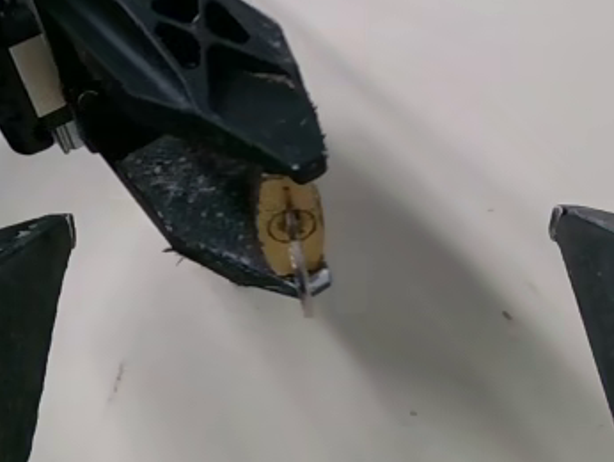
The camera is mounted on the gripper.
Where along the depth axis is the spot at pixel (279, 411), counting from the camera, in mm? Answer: 204 mm
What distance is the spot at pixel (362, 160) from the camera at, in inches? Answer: 9.6 in
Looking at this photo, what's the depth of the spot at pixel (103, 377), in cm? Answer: 23.3 cm
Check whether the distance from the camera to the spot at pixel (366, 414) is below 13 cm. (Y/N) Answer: N
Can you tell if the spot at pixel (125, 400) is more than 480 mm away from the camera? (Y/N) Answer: N
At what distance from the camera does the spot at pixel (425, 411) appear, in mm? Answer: 190 mm
